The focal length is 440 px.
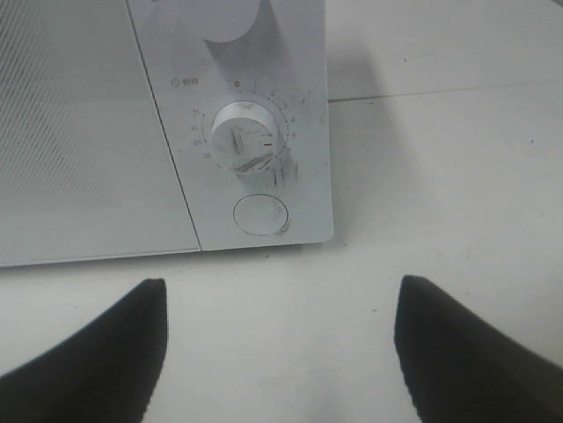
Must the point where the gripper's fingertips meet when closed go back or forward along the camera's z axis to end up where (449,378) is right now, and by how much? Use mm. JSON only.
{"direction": "back", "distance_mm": 30}

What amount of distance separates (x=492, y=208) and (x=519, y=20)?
47.6cm

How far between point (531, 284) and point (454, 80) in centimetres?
32.2

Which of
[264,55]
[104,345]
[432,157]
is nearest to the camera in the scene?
[104,345]

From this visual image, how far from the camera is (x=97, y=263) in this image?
0.34m

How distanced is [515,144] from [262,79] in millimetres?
289

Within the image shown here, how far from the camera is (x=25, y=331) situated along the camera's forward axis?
29.5 cm

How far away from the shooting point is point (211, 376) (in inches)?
10.09

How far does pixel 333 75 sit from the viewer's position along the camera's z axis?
58.4 cm

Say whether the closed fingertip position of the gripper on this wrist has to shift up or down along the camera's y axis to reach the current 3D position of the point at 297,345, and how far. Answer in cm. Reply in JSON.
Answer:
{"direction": "down", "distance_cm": 6.0}

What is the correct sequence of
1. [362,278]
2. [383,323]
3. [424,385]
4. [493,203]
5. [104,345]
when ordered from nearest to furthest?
[104,345]
[424,385]
[383,323]
[362,278]
[493,203]

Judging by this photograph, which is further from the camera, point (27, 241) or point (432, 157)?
point (432, 157)

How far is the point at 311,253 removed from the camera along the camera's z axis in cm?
32.7

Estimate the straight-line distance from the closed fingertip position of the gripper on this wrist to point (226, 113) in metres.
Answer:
0.14

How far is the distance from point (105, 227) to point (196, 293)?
0.08 metres

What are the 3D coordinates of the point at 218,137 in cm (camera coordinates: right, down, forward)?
(-3.4, -3.0, 23.8)

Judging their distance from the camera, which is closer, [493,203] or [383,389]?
[383,389]

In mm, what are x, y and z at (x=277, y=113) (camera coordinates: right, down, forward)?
(-2, -45, 247)

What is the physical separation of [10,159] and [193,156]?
0.11 m

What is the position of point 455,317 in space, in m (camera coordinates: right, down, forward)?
(0.037, 0.026, 0.093)

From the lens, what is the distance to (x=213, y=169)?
27.2 cm

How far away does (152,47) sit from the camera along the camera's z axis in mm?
226

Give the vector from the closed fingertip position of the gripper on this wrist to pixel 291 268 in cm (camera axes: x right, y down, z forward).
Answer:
(0.7, 2.2, 19.6)

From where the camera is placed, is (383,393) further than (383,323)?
No

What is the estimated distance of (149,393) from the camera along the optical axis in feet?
0.35

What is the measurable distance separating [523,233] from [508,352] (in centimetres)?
27.5

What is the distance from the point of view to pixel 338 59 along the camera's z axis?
2.055 ft
